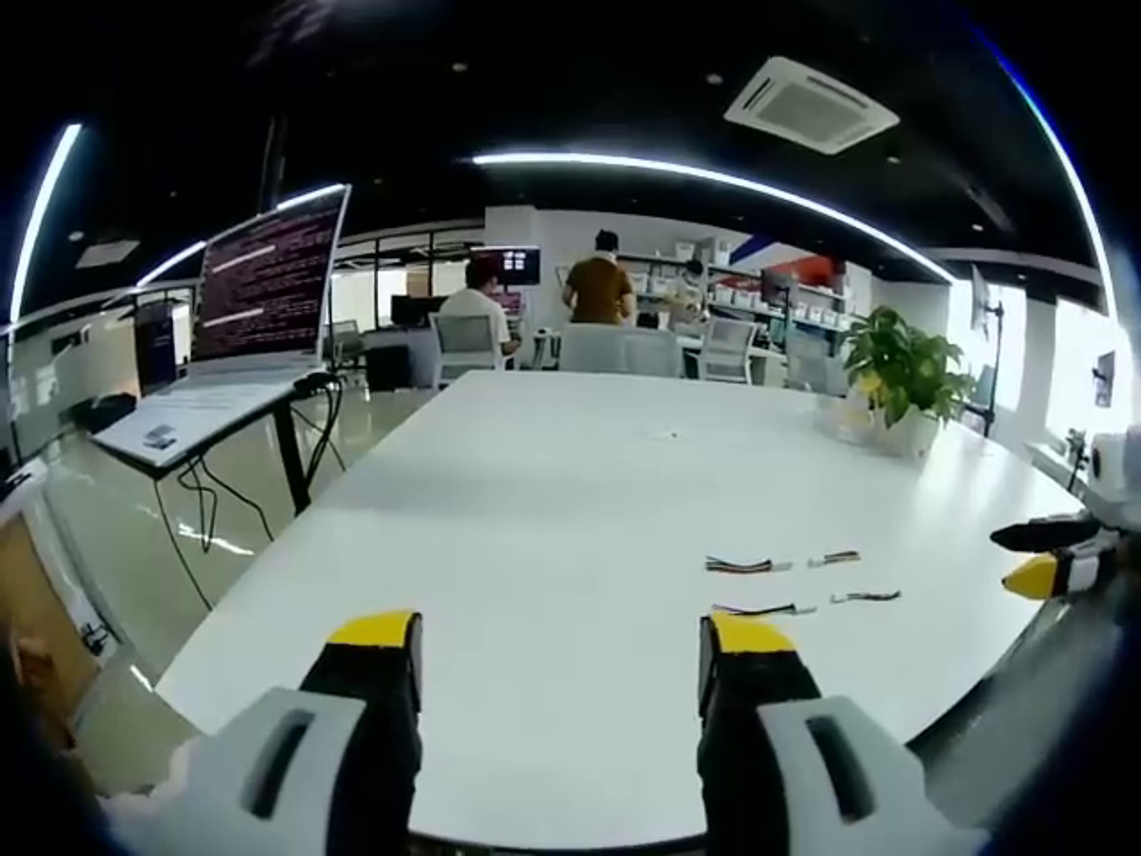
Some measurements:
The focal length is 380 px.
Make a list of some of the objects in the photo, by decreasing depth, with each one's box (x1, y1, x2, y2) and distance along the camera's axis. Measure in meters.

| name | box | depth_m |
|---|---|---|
| gray office chair | [326, 321, 365, 369] | 4.785 |
| black trash bin | [365, 344, 412, 392] | 4.115 |
| wall-mounted monitor | [471, 246, 540, 287] | 3.149 |
| gray office chair | [697, 317, 756, 385] | 2.897 |
| gray office chair | [430, 314, 506, 389] | 2.347 |
| gray office chair | [560, 323, 683, 378] | 1.371 |

